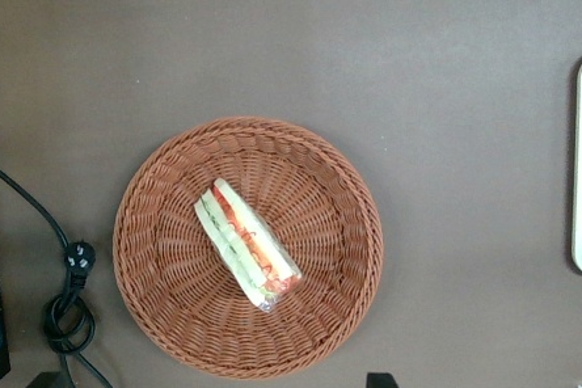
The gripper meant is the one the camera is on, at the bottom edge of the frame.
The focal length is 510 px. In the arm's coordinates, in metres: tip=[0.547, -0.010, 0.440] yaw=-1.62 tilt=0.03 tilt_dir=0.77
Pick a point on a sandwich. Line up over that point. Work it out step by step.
Sandwich: at (249, 244)
Going straight down, the gripper lands at: (253, 217)
Error right in the picture ≈ -0.003 m
Error up in the picture ≈ -0.024 m
Picture right, in the arm's axes = (cos(yaw), sin(yaw)) = (cos(-1.62), sin(-1.62)) = (-0.049, -0.999)
Picture up, in the arm's axes = (-sin(yaw), cos(yaw)) = (0.999, -0.049)
Move = error right × picture right + error up × picture up = -0.003 × (-0.049, -0.999) + (-0.024) × (0.999, -0.049) = (-0.024, 0.004) m
Target = tip + move = (0.547, -0.010) + (-0.024, 0.004) = (0.523, -0.006) m
Length of the move = √((-0.024)² + 0.004²) = 0.024 m
Lined up already (within 0.02 m)? 0.024 ≥ 0.02, so no
